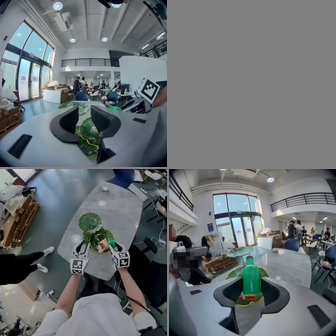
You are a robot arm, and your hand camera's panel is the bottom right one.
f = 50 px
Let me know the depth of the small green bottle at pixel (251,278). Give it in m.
Maybe 0.08m.

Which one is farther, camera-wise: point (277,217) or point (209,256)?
That's point (277,217).

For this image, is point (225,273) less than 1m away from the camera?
Yes.

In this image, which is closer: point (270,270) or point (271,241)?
That would be point (270,270).

